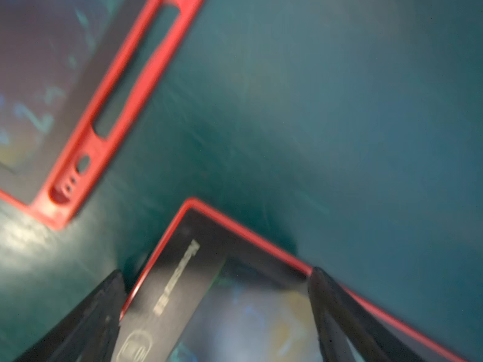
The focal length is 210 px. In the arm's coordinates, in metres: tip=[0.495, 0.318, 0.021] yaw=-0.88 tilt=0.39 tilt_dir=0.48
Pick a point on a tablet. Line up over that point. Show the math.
Tablet: pixel (172, 281)
Where the gripper would land: (213, 284)
Offset right in the picture ≈ -0.018 m
Offset up in the picture ≈ 0.003 m
Picture right, in the arm's axes = (cos(yaw), sin(yaw)) = (cos(-0.88), sin(-0.88)) = (0.637, -0.771)
Picture up, in the arm's axes = (-sin(yaw), cos(yaw)) = (0.771, 0.637)
Move = offset right * picture right + offset up * picture up = -0.018 * (0.637, -0.771) + 0.003 * (0.771, 0.637) = (-0.009, 0.016) m
New position = tip + move = (0.495, 0.318) + (-0.009, 0.016) = (0.486, 0.334) m
Distance to move = sqrt((-0.009)^2 + 0.016^2) = 0.018 m
Lined up to begin with (within 0.02 m)? 0.018 < 0.02, so yes
